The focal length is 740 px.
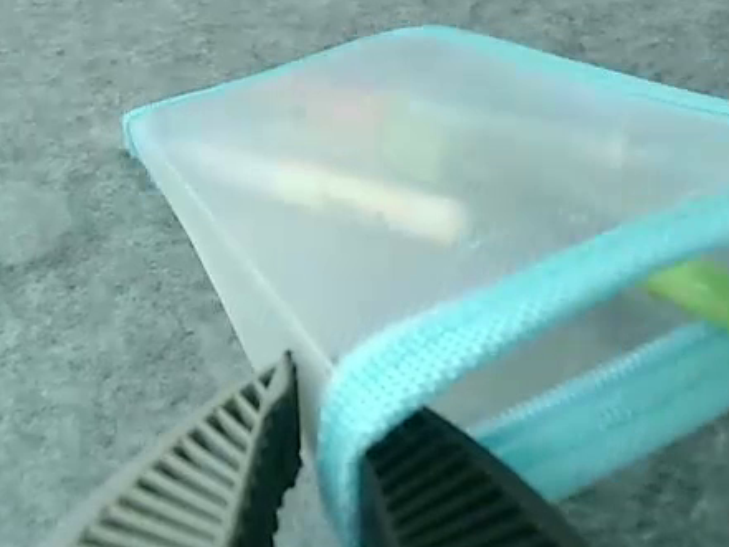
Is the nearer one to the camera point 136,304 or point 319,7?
point 136,304

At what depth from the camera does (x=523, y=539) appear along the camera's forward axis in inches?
3.30

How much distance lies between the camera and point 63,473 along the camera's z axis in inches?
7.77

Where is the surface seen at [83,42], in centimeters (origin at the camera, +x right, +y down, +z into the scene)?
(-11.0, -9.1, 29.4)

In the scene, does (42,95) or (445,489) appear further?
(42,95)

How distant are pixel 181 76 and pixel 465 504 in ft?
0.73

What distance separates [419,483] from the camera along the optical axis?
0.10 meters

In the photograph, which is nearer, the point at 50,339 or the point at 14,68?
the point at 50,339

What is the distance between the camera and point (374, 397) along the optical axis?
10.3 centimetres

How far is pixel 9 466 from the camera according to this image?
20.1 centimetres

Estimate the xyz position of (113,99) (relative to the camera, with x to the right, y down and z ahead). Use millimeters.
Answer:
(-91, -63, 272)

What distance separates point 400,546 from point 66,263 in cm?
18.0

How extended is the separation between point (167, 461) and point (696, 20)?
0.23 metres

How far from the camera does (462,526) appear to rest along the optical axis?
3.42 inches

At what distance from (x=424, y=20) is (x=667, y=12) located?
3.40 inches

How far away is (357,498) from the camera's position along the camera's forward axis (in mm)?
104

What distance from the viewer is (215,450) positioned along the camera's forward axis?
10.0 cm
